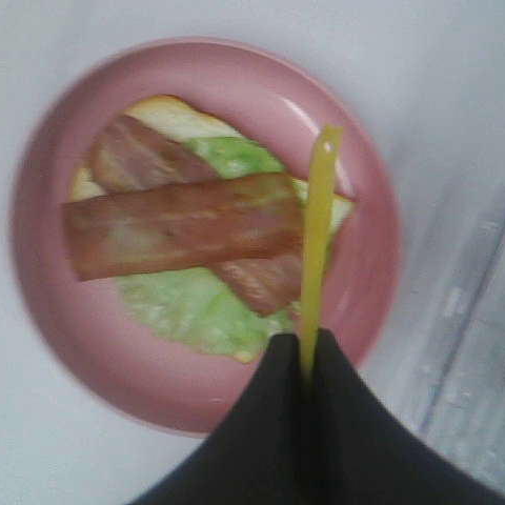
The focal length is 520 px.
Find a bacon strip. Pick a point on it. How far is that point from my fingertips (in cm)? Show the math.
Where the fingertips would meet: pixel (293, 370), depth ≈ 12.0 cm
Bacon strip: pixel (172, 226), depth ≈ 26.8 cm
Ahead = object depth − fingertip depth = 26.8 − 12.0 = 14.8 cm
Right of the fingertips ≈ -6.1 cm
Down from the fingertips ≈ -3.5 cm
Distance = √(ahead² + right² + down²) = √(14.8² + (-6.1)² + (-3.5)²) = 16.4 cm
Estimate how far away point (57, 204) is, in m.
0.29
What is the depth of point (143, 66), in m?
0.28
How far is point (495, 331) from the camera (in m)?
0.32
